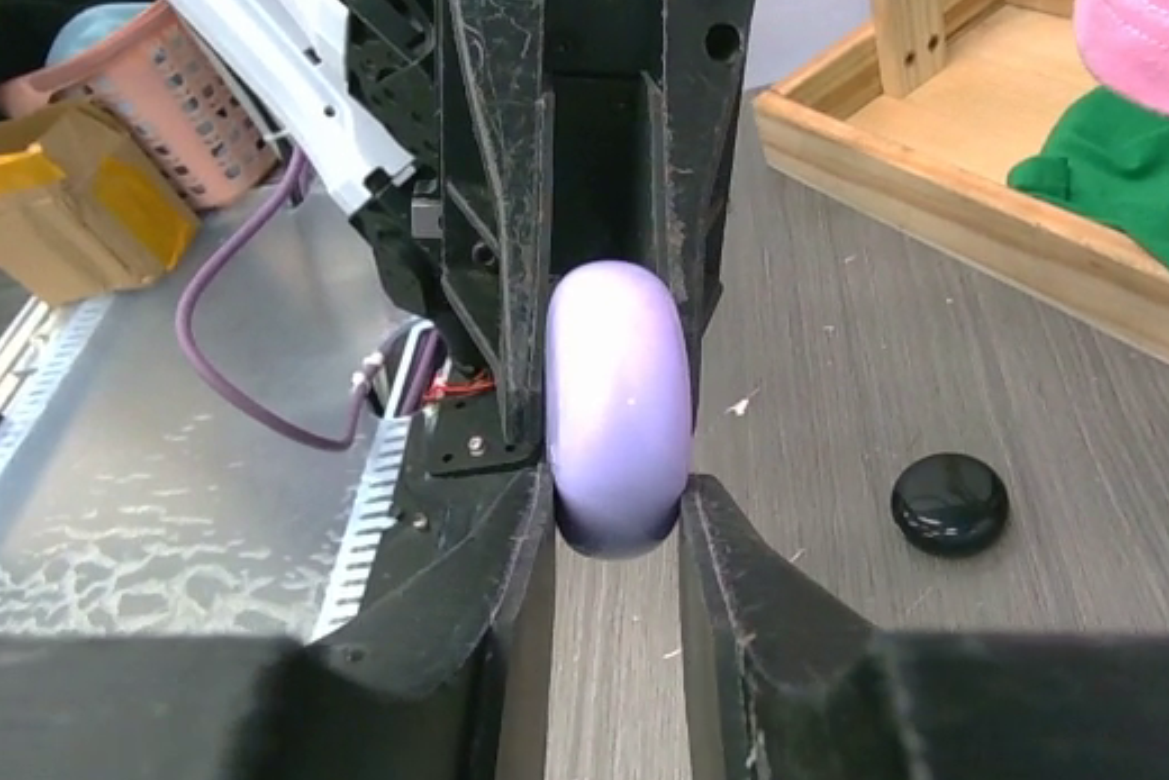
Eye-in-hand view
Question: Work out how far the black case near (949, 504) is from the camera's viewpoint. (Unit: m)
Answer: 0.375 m

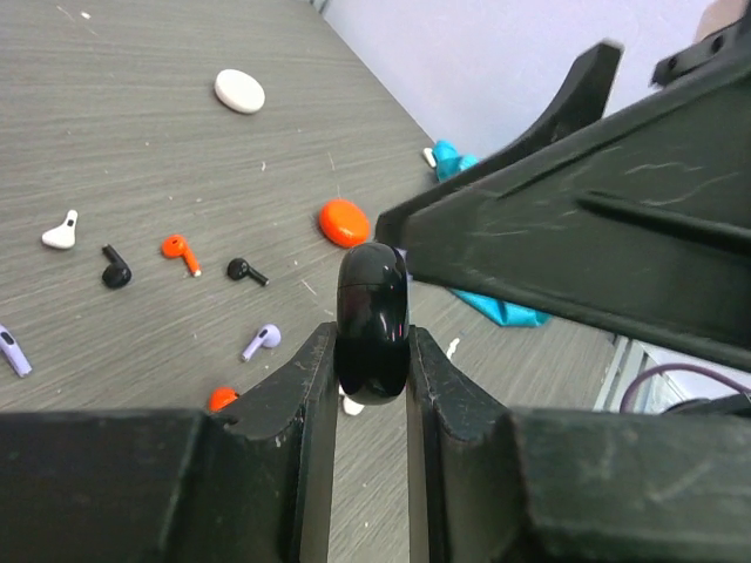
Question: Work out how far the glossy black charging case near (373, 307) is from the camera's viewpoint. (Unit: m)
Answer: 0.120 m

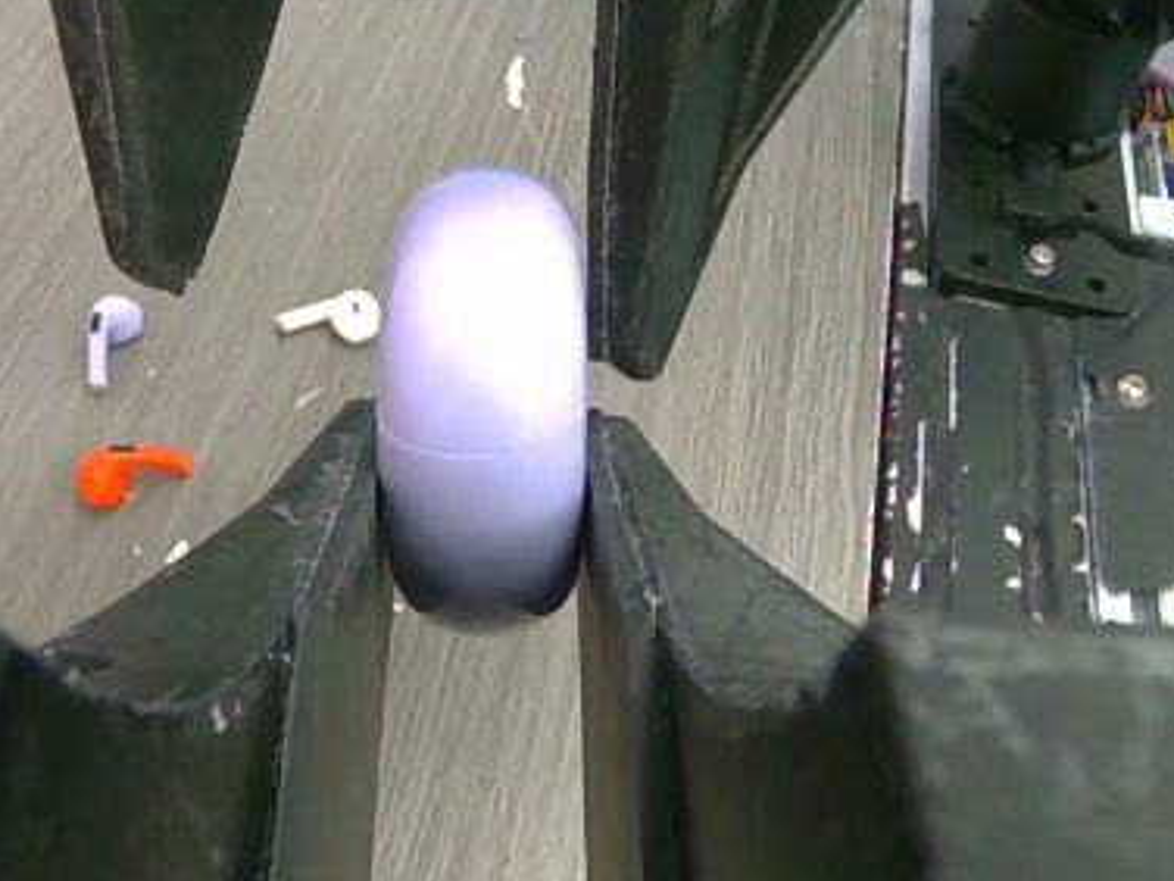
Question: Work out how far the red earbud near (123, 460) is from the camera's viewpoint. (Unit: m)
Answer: 0.352 m

